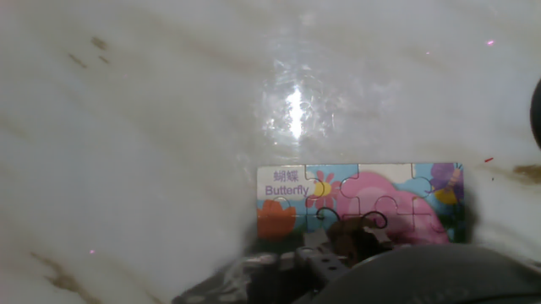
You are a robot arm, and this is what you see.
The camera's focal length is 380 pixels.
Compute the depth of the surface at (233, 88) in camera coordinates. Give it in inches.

9.1

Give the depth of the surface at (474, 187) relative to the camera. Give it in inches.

8.9

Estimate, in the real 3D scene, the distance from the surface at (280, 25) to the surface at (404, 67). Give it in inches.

3.1

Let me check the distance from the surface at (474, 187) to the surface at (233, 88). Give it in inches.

6.1

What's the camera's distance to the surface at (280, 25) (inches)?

9.1

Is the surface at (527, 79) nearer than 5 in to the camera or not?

No

